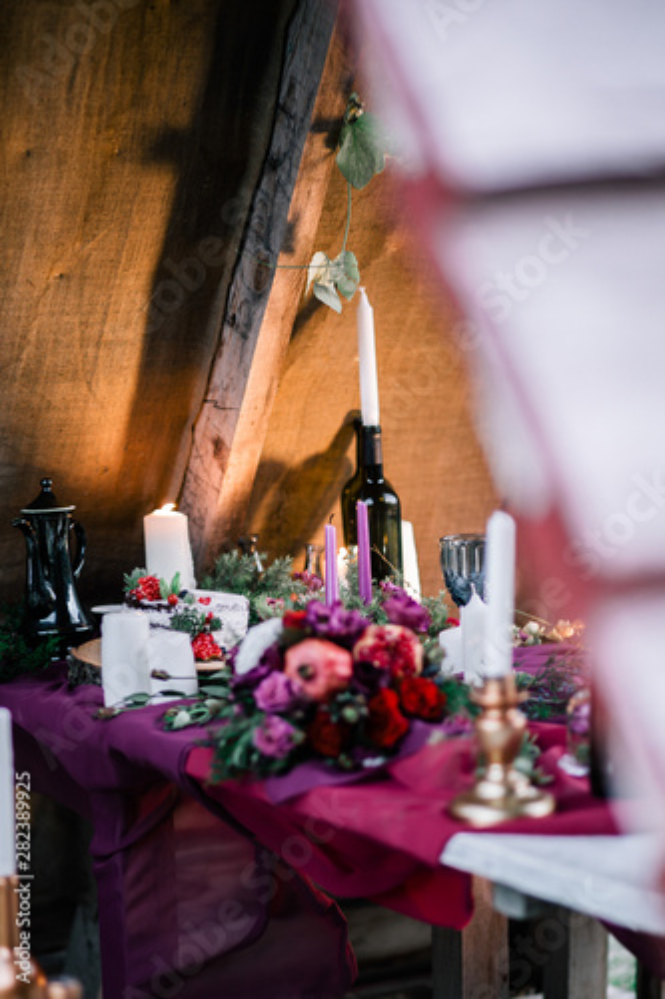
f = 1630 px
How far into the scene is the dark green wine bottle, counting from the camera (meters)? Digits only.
2.24

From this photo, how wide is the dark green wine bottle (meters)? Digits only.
0.08

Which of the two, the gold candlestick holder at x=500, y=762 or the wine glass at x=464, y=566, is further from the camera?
wine glass

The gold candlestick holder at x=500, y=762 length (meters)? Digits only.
0.12

